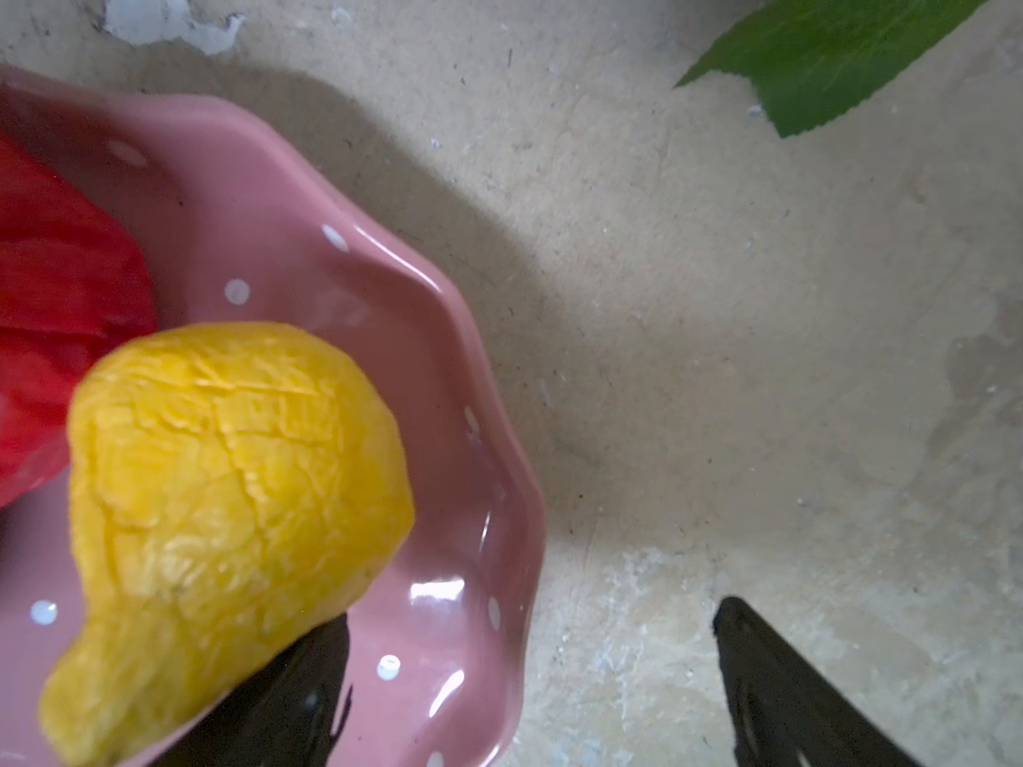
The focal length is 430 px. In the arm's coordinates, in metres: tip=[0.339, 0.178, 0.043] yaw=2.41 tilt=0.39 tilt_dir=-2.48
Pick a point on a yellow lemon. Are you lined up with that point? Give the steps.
Yellow lemon: pixel (242, 512)
Going straight down, the gripper lands at: (527, 608)
Offset right in the picture ≈ -0.044 m
Offset up in the picture ≈ 0.036 m
Picture right, in the arm's axes = (cos(yaw), sin(yaw)) = (cos(2.41), sin(2.41)) = (-0.744, 0.668)
Picture up, in the arm's axes = (-sin(yaw), cos(yaw)) = (-0.668, -0.744)
Move = offset right × picture right + offset up × picture up = -0.044 × (-0.744, 0.668) + 0.036 × (-0.668, -0.744) = (0.009, -0.056) m
Goal = tip + move = (0.339, 0.178) + (0.009, -0.056) = (0.348, 0.122) m
Distance to move = √(0.009² + (-0.056)²) = 0.057 m
Lined up (within 0.02 m)? 0.057 ≥ 0.02, so no
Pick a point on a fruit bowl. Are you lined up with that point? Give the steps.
Fruit bowl: pixel (259, 246)
Going straight down, the gripper lands at: (527, 608)
Offset right in the picture ≈ -0.064 m
Offset up in the picture ≈ 0.080 m
Picture right, in the arm's axes = (cos(yaw), sin(yaw)) = (cos(2.41), sin(2.41)) = (-0.744, 0.668)
Picture up, in the arm's axes = (-sin(yaw), cos(yaw)) = (-0.668, -0.744)
Move = offset right × picture right + offset up × picture up = -0.064 × (-0.744, 0.668) + 0.080 × (-0.668, -0.744) = (-0.006, -0.102) m
Goal = tip + move = (0.339, 0.178) + (-0.006, -0.102) = (0.333, 0.076) m
Distance to move = √((-0.006)² + (-0.102)²) = 0.102 m
Lined up (within 0.02 m)? 0.102 ≥ 0.02, so no
